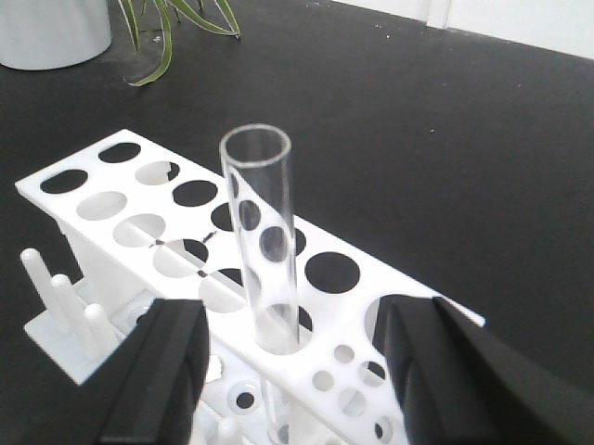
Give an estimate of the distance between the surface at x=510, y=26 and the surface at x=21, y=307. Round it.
Straight line: 65 centimeters.
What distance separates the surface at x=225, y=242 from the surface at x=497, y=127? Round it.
My estimate is 36 centimeters.
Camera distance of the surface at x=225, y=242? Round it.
That's 21 centimeters.
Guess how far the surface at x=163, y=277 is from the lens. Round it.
The depth is 19 centimeters.
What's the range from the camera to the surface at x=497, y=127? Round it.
Approximately 47 centimeters.
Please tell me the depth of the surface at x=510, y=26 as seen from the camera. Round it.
Somewhere near 63 centimeters.
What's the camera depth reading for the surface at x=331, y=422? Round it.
It's 15 centimeters away.
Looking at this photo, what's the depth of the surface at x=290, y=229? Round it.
It's about 14 centimeters away.
